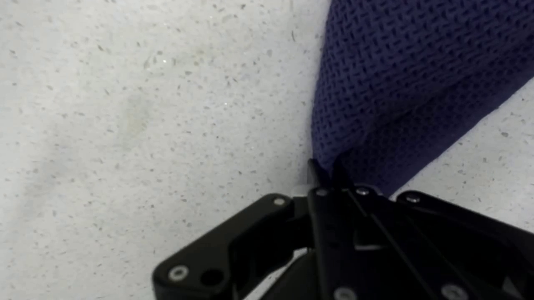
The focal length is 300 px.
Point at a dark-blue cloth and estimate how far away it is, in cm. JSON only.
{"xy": [427, 61], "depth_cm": 14.5}
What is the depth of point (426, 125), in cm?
16.9
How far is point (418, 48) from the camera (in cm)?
14.2
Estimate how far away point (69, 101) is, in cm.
16.8
